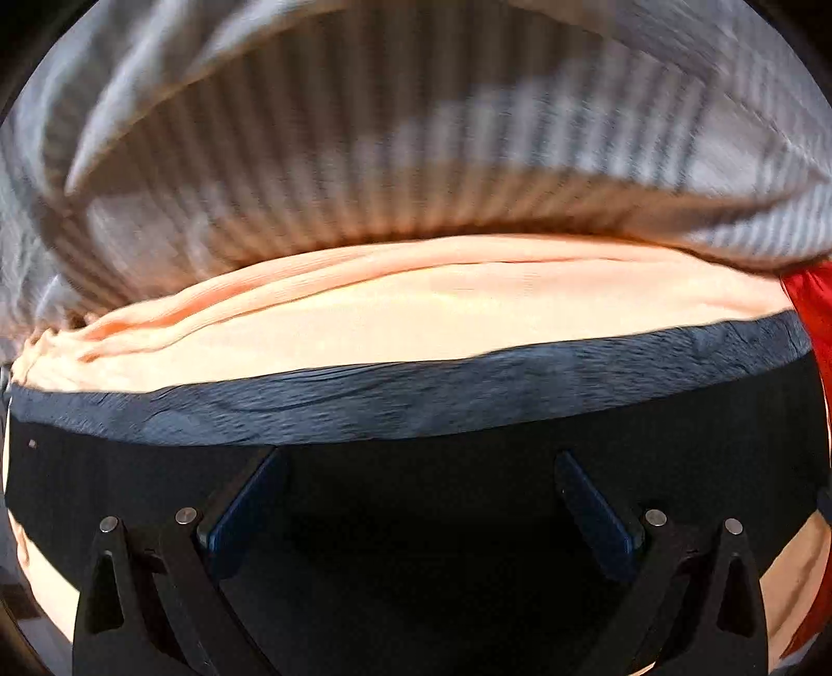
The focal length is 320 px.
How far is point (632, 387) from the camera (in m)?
0.114
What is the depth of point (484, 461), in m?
0.113
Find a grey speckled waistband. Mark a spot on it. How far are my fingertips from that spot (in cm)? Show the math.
Where the fingertips would meet: at (414, 436), depth ≈ 13.1 cm
Grey speckled waistband: at (544, 381), depth ≈ 11.9 cm
Forward = object depth - fingertip depth = 11.9 - 13.1 = -1.2 cm
Right of the fingertips ≈ 5.1 cm
Down from the fingertips ≈ -2.4 cm
Straight-line distance = √(forward² + right² + down²) = √((-1.2)² + 5.1² + (-2.4)²) = 5.8 cm
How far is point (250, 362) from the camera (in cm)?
13.0
